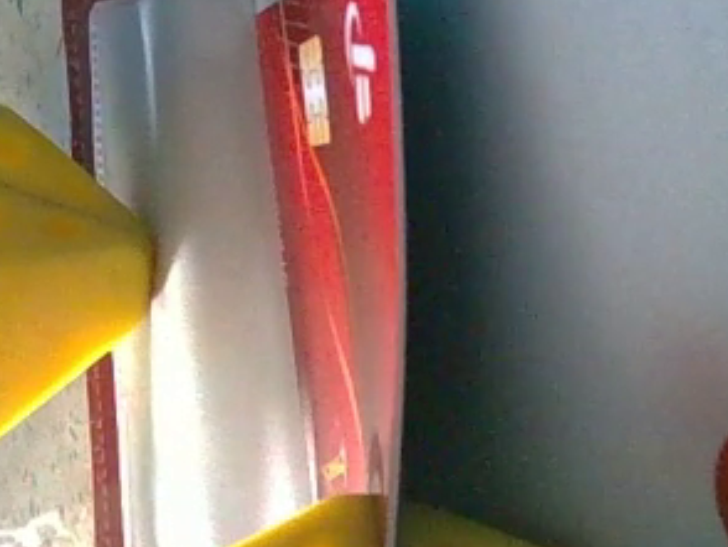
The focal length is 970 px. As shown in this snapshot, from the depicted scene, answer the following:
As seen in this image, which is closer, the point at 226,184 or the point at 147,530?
the point at 226,184

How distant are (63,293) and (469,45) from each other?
0.073m

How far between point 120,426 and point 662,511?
10.7 cm

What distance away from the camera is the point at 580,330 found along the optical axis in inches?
3.02

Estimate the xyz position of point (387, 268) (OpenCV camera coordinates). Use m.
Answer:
(0.002, 0.000, 0.081)

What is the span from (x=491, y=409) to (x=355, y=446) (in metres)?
0.021

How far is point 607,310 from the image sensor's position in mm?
74

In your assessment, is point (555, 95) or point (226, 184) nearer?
point (555, 95)

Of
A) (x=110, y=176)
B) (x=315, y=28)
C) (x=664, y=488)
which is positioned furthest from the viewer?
(x=110, y=176)

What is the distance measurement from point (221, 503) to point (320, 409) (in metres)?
0.030

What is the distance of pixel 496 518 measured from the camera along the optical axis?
91 mm

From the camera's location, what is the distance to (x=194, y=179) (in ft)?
0.431

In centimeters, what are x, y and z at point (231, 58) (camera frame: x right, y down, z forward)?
(-1.7, -2.8, 12.3)

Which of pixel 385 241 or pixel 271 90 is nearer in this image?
pixel 385 241

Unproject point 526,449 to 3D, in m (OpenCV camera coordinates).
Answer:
(0.014, 0.015, 0.085)

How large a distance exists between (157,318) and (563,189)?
83mm

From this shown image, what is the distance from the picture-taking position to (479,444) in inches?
3.58

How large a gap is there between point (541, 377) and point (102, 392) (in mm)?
102

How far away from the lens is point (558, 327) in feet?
0.259

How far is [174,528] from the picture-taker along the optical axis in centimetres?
14.7

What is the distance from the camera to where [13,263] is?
124 mm

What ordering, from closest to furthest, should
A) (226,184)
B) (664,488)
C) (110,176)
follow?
(664,488)
(226,184)
(110,176)

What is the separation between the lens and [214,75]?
125mm
